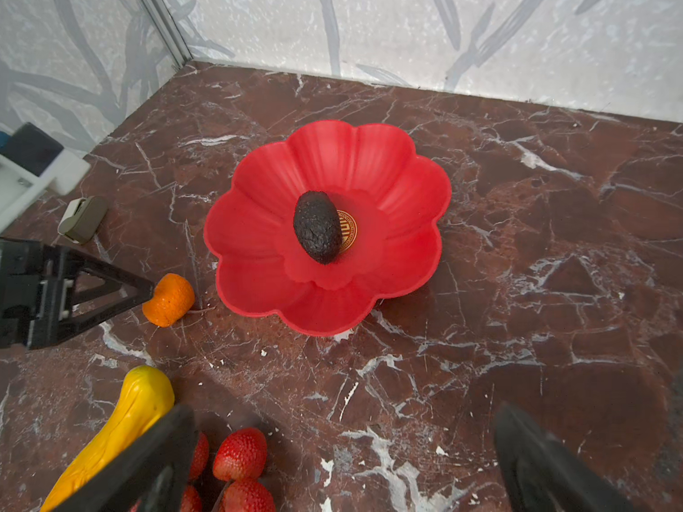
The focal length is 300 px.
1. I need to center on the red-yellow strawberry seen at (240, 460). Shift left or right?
Relative to the end effector, the red-yellow strawberry seen at (240, 460) falls on the left.
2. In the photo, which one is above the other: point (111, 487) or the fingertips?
The fingertips appear above point (111, 487) in the photo.
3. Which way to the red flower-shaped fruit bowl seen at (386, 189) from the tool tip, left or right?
To reach the red flower-shaped fruit bowl seen at (386, 189), the hand has to go right.
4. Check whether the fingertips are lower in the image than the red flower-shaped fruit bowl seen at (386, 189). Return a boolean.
True.
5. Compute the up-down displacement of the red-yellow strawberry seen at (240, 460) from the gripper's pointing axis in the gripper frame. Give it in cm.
According to the wrist camera, the red-yellow strawberry seen at (240, 460) sits relative to the claw's center line at 14.7 centimeters down.
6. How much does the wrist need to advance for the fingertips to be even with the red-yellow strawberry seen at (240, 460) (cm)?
The remaining forward travel before the fingers are even with the red-yellow strawberry seen at (240, 460) is 7.3 centimeters.
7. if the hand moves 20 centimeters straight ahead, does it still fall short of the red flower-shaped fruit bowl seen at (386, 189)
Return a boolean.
True
